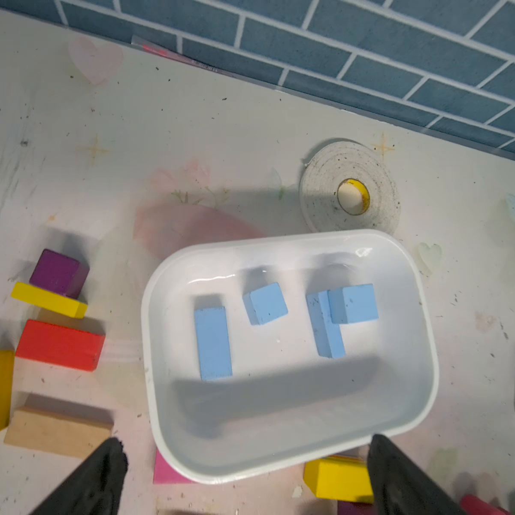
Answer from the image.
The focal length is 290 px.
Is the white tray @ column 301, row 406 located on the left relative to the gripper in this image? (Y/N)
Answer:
N
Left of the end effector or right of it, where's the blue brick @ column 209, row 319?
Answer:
left
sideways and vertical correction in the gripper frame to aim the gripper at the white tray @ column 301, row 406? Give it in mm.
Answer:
56 mm right / 148 mm down
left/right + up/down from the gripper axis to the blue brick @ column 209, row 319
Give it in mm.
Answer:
32 mm left / 65 mm down
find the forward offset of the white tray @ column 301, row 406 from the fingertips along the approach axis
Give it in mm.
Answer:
approx. 137 mm
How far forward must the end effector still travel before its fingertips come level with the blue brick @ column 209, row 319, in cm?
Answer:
approx. 15.7 cm
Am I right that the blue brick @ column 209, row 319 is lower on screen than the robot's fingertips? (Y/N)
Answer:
N
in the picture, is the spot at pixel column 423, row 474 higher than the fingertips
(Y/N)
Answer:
N
